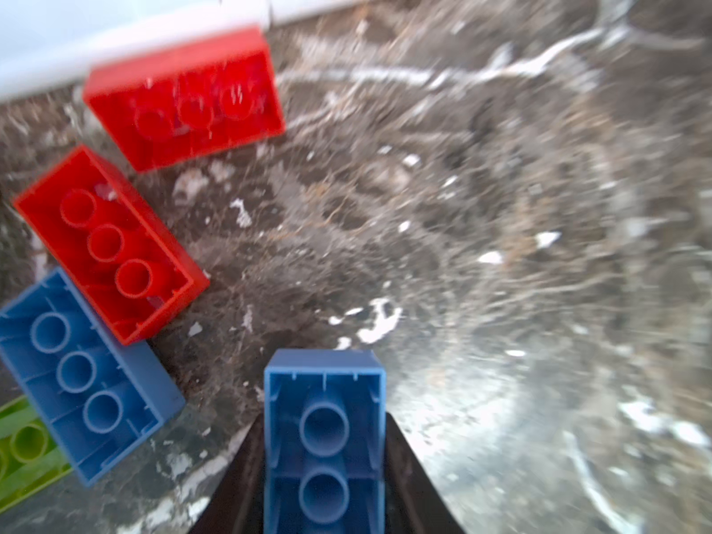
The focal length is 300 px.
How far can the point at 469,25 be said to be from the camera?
149mm

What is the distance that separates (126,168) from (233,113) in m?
0.06

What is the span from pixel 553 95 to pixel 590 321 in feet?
0.33

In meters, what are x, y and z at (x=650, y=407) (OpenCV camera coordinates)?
(0.127, 0.057, 0.149)

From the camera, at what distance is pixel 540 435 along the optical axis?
14.1 centimetres

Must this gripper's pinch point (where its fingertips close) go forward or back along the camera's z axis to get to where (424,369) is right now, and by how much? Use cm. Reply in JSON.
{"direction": "forward", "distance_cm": 4.1}

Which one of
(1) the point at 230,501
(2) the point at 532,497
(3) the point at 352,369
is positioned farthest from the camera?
(2) the point at 532,497

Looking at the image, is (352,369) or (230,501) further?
(352,369)

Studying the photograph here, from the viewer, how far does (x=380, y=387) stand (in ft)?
0.27

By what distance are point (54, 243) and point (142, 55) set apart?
7.1cm

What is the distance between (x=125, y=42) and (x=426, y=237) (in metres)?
0.14

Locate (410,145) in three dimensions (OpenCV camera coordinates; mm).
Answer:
(24, -52, 141)

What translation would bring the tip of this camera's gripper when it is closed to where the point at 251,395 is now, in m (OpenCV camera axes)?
(-0.033, 0.003, 0.029)

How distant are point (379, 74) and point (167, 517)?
7.92 inches

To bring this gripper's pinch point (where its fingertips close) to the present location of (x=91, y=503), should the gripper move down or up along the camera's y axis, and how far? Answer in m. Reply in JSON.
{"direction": "down", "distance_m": 0.042}

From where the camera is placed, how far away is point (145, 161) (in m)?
0.11

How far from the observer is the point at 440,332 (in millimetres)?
137

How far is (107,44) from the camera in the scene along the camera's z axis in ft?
0.30

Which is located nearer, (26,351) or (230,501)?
(230,501)

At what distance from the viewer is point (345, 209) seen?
0.13 m

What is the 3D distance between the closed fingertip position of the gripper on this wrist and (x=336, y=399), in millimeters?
21

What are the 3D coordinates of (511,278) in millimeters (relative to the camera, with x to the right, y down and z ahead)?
(68, 5, 144)

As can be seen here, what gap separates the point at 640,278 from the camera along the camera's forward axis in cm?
15.3

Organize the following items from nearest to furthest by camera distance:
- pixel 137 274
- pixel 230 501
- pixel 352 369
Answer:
pixel 230 501, pixel 352 369, pixel 137 274

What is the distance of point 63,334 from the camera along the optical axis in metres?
0.10

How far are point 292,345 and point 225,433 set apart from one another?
0.142ft

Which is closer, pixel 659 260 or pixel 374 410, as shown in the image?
pixel 374 410
